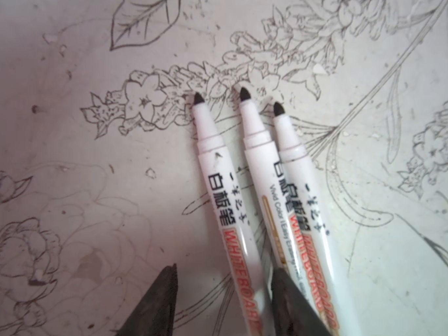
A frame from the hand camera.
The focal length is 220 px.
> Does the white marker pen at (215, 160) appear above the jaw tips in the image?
Yes.
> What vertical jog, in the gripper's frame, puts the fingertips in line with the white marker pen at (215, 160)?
Move the gripper 4 cm up.
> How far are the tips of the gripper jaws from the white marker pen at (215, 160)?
I'd put it at 5 cm.
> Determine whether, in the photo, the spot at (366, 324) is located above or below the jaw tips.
In the photo, the spot at (366, 324) is below the jaw tips.
